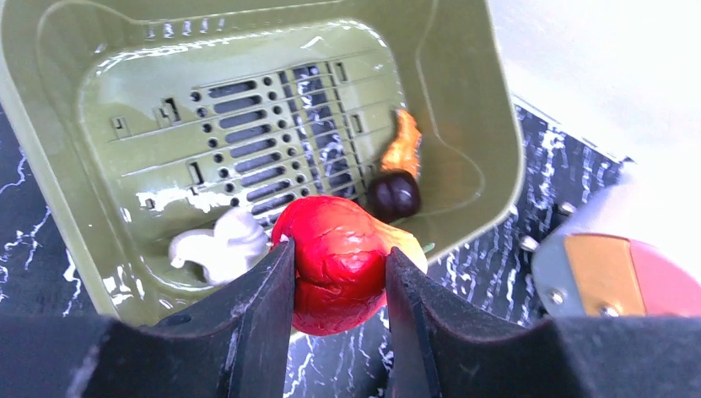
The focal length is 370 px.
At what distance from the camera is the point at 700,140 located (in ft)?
2.117

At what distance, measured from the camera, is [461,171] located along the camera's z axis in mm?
432

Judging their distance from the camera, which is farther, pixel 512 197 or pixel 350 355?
pixel 350 355

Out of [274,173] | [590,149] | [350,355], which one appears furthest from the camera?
[590,149]

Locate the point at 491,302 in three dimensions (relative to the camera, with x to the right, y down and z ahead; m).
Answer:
(0.228, 0.167, 0.590)

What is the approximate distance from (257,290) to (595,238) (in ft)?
1.753

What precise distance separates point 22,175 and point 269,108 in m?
0.227

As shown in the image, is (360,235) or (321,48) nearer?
(360,235)

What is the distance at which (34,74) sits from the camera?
0.209 metres

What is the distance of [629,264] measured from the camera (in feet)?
1.519

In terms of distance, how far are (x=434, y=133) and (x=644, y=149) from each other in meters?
0.555

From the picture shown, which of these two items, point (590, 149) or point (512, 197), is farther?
point (590, 149)

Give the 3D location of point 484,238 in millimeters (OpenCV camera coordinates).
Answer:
(214, 63, 583)

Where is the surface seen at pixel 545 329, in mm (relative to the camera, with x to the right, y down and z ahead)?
(18, 12, 34)

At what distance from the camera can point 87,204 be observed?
0.779ft

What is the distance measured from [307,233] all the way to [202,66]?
0.292 m

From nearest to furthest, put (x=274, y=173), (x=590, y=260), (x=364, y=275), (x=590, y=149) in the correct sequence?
(x=364, y=275)
(x=274, y=173)
(x=590, y=260)
(x=590, y=149)

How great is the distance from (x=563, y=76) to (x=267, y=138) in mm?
457

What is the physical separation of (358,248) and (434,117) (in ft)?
1.150

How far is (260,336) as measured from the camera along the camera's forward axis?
41mm

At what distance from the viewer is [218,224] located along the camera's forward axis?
32.9 cm

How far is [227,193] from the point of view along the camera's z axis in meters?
0.371

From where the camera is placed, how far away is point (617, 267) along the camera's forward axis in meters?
0.477
